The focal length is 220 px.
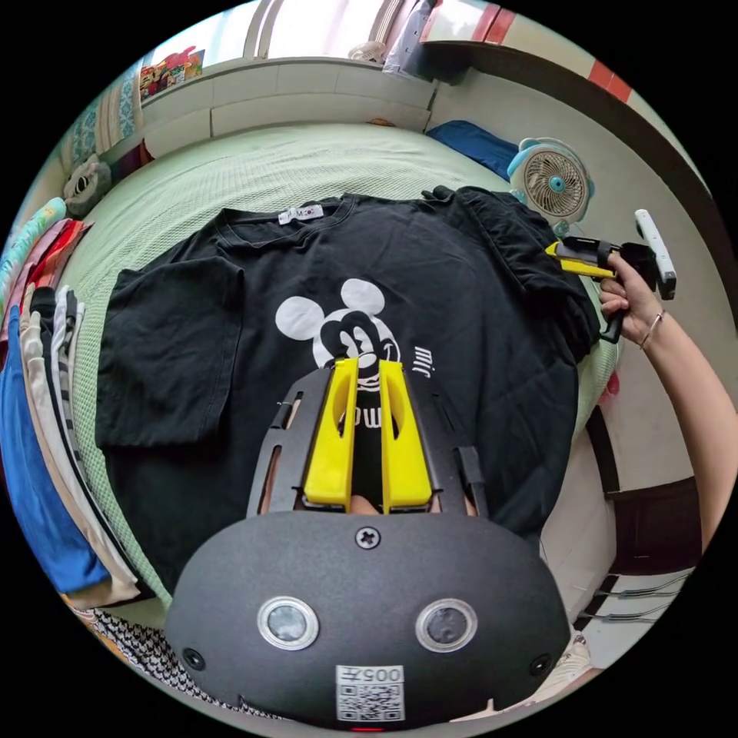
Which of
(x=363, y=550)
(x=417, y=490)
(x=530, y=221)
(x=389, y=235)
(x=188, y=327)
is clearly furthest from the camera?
(x=530, y=221)

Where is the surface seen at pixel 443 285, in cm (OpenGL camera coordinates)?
(8.6, 10.9, -24.4)

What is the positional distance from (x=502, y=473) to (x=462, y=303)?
196 mm

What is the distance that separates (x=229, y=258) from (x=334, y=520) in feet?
0.959

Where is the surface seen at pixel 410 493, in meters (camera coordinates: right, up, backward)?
(0.012, -0.039, -0.064)

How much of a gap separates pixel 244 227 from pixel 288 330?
0.628 ft

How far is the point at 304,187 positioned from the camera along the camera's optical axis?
282 millimetres

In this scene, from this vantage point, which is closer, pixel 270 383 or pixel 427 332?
pixel 270 383

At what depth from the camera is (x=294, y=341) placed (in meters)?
0.193

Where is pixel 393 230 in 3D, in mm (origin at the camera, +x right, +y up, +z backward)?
(29, 207, -270)

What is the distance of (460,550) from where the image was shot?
0.043 m

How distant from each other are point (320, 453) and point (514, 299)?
32.1 centimetres

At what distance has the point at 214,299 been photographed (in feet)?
0.597

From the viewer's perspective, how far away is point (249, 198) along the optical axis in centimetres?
25.4

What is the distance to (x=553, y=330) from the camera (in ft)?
0.797

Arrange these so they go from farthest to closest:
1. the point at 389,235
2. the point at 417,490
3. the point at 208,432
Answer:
the point at 389,235 > the point at 208,432 > the point at 417,490

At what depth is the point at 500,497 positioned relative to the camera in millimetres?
178

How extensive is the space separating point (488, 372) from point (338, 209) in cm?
30.6

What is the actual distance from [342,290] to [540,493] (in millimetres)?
327

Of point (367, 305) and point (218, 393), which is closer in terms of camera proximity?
point (218, 393)

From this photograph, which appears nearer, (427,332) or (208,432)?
(208,432)

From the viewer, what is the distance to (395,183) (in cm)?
34.5

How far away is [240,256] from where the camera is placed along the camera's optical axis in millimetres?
211
